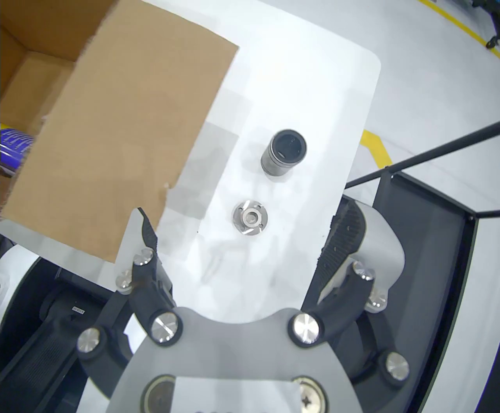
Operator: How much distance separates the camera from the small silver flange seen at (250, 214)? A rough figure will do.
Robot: 12 in
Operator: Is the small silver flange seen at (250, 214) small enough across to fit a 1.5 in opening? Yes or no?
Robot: No
